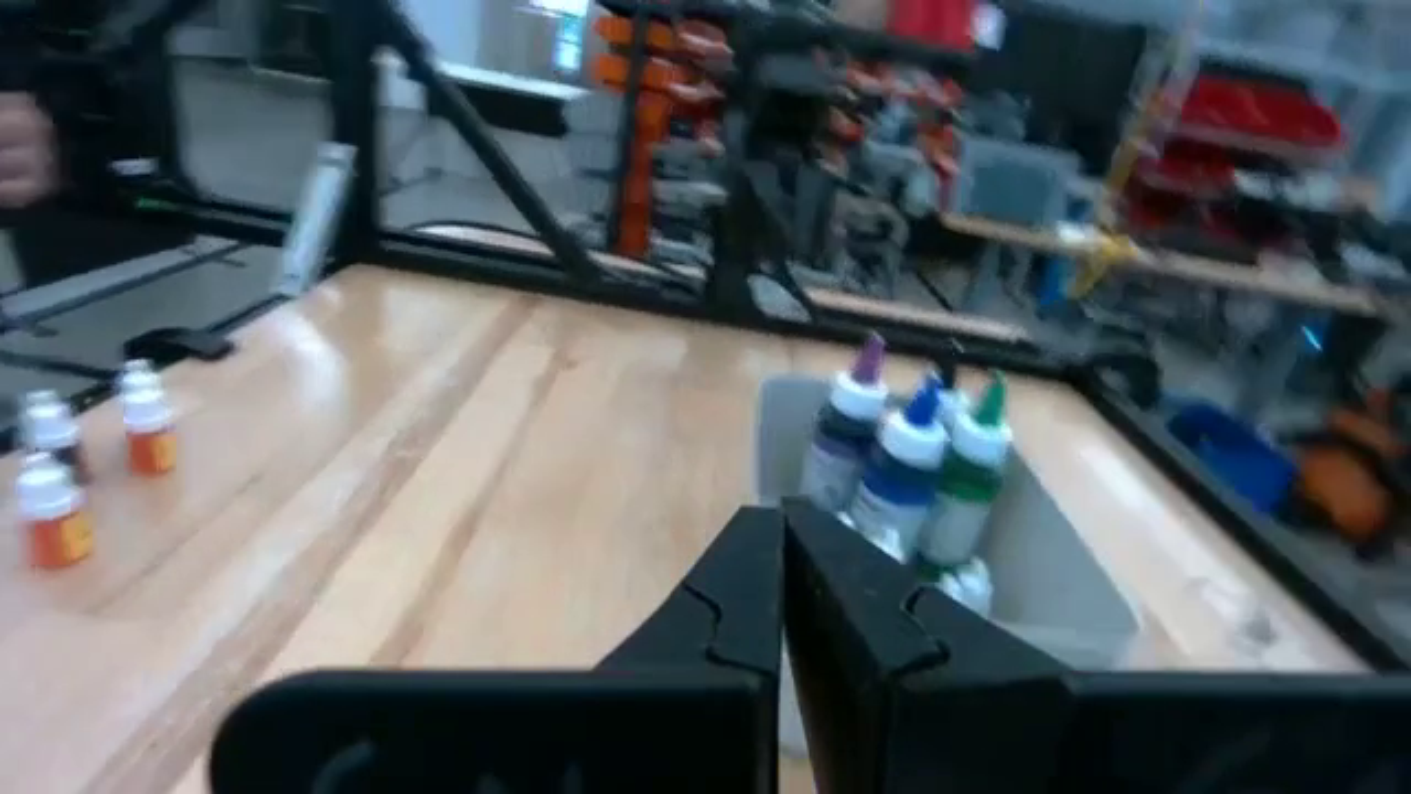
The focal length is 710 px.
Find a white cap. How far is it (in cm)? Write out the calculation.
Location: (51, 497)
Edge pixels: (48, 455), (48, 519)
Apparent size = 519 - 455 = 64 px
True size ≈ 2.6 cm
Depth = focal length · true size / apparent size = 710 · 2.6 / 64 = 28.8 cm
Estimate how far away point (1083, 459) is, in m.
0.57
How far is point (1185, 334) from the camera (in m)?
3.64
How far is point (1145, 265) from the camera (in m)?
2.20
